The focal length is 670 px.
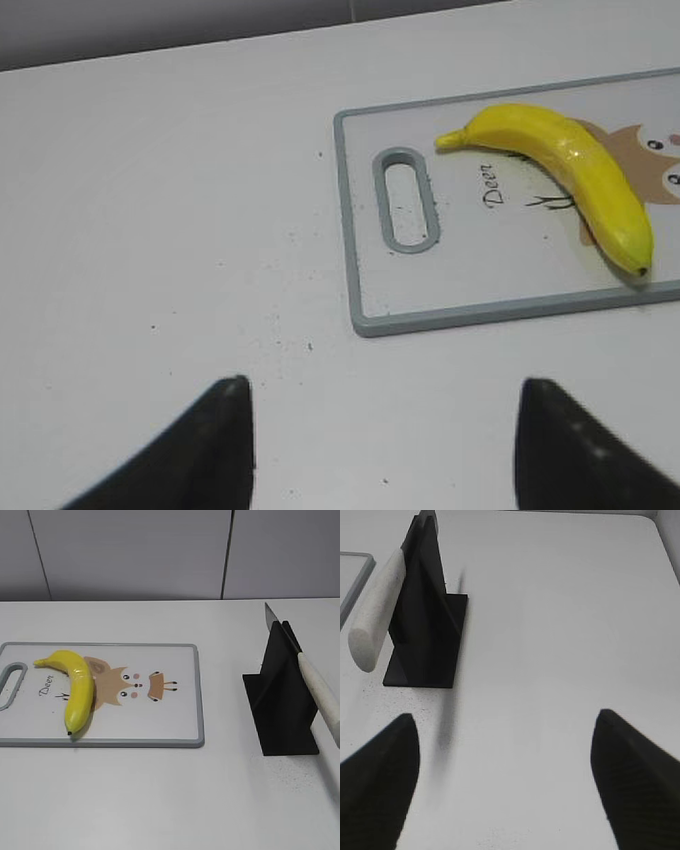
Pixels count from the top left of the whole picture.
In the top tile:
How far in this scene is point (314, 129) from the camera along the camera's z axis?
555 millimetres

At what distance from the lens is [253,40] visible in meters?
0.657

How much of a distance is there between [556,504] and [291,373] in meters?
0.314

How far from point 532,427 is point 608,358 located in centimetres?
30.6

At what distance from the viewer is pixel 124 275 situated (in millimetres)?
471

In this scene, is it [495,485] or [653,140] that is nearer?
[495,485]

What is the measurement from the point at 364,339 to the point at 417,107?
22.8cm

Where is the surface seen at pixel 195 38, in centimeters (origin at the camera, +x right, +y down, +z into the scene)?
(-14.9, -22.3, 70.1)

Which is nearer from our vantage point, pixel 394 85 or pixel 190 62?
pixel 394 85

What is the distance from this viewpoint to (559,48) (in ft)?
1.942

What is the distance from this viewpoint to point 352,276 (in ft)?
1.448

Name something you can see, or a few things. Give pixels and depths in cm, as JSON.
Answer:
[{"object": "bare white counter", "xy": [137, 216], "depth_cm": 50.8}, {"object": "cutting board", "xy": [380, 291], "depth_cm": 43.0}]

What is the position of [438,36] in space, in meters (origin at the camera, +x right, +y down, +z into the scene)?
(0.092, -0.206, 0.626)

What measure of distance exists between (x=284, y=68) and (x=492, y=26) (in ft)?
0.657

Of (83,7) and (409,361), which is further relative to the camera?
(83,7)

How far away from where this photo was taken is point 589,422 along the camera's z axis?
99mm

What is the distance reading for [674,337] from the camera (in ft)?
1.275

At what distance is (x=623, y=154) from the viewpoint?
486 mm
